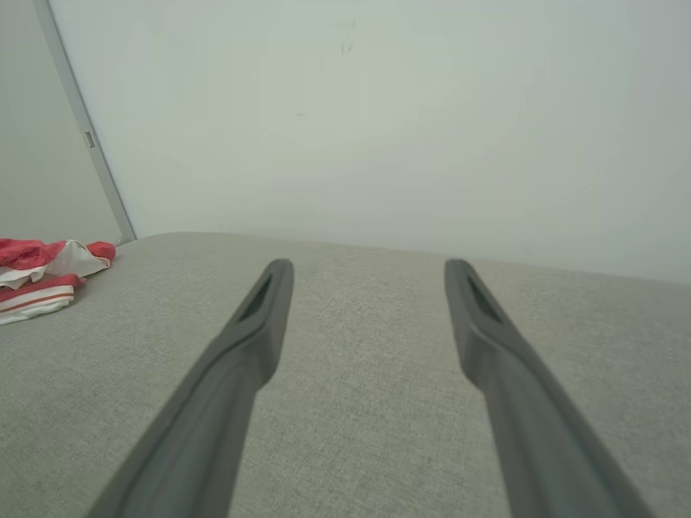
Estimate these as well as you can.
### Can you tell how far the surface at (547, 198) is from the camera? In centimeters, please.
51.9 cm

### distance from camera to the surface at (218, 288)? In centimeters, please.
43.7 cm

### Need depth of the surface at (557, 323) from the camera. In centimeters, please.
30.6 cm

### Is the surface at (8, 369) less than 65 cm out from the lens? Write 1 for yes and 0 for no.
1

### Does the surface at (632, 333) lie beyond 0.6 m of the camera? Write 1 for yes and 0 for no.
0

